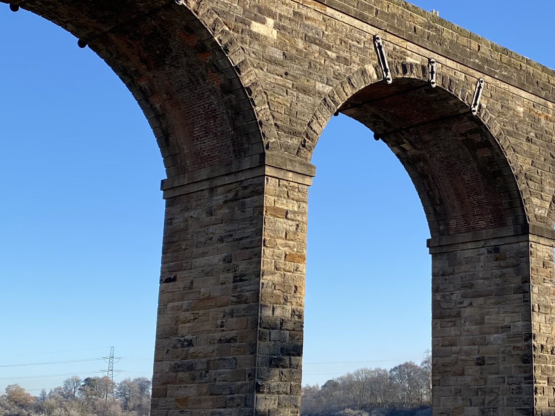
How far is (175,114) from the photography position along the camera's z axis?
52.4 ft

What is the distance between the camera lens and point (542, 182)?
19.3 metres

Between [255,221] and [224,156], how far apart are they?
1.45 m

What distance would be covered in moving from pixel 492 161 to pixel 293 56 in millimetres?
5487

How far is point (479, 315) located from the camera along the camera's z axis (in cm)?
1939

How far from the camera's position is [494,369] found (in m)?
18.8

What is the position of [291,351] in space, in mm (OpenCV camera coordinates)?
(235, 2125, 14325)

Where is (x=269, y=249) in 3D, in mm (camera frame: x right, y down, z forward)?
(-91, 610, 14415)

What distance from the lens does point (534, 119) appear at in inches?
767

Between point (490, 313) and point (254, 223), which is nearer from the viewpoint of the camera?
point (254, 223)

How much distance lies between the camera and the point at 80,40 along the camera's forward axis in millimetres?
15611

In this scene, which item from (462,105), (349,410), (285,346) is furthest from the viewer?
(349,410)

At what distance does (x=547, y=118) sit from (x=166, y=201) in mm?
8480

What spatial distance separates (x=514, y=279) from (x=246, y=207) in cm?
675

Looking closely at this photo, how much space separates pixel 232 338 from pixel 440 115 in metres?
6.84

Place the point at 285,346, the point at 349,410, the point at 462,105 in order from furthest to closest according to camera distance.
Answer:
the point at 349,410 > the point at 462,105 > the point at 285,346

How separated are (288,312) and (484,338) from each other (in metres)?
6.31

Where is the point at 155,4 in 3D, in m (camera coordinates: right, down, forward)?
(-1.80, -3.07, 14.48)

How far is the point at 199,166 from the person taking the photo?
52.4 feet

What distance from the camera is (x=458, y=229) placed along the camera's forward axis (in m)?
20.0

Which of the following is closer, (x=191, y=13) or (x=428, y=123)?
(x=191, y=13)

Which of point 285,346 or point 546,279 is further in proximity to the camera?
point 546,279

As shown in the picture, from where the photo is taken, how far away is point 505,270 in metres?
19.1
